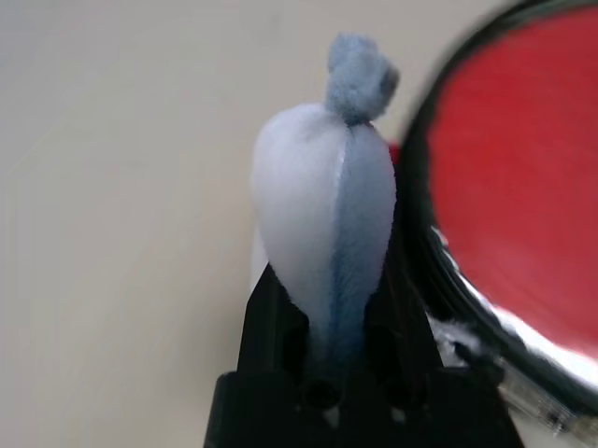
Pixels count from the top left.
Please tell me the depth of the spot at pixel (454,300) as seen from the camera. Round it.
The spot at pixel (454,300) sits about 0.12 meters away.
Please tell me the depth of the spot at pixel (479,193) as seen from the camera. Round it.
The spot at pixel (479,193) sits about 0.13 meters away.
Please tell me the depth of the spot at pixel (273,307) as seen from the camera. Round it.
The spot at pixel (273,307) sits about 0.09 meters away.
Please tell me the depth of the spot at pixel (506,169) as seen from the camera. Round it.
The spot at pixel (506,169) sits about 0.13 meters away.
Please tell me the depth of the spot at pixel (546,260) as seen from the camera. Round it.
The spot at pixel (546,260) sits about 0.12 meters away.
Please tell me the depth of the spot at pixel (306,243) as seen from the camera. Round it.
The spot at pixel (306,243) sits about 0.09 meters away.
